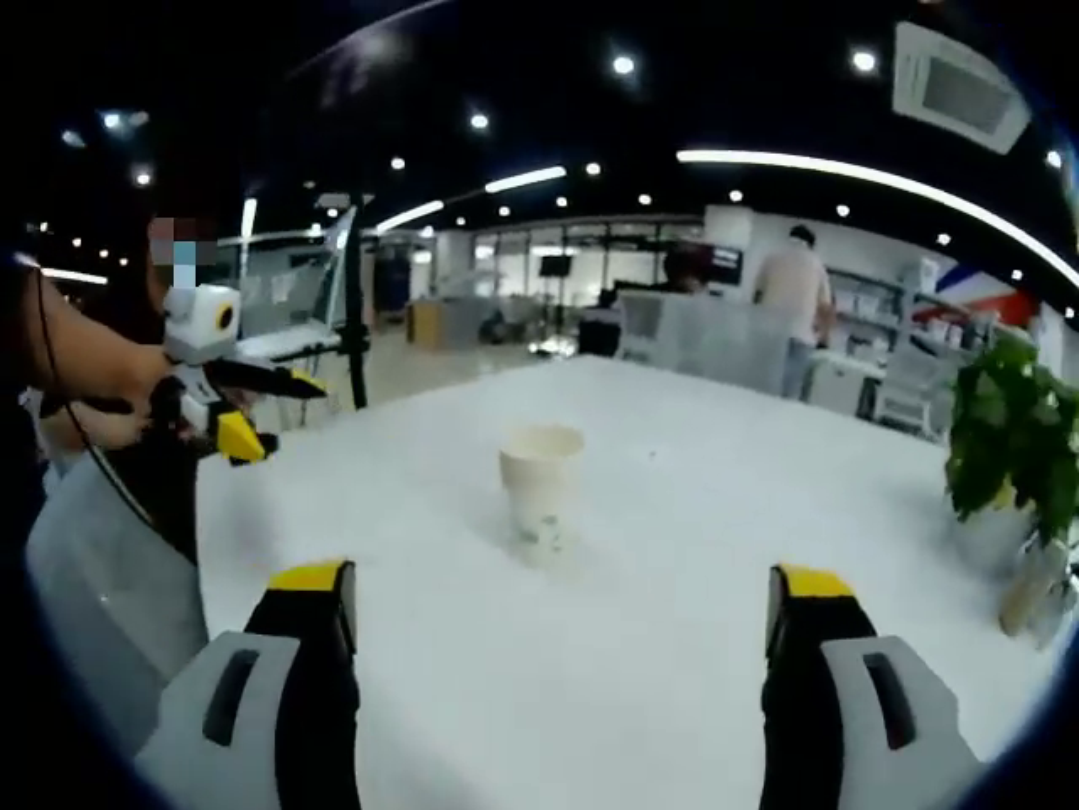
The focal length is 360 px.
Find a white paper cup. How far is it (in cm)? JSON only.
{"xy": [545, 510], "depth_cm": 29.0}
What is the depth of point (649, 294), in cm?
192.2
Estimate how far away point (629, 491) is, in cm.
42.7
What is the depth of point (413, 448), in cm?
50.6
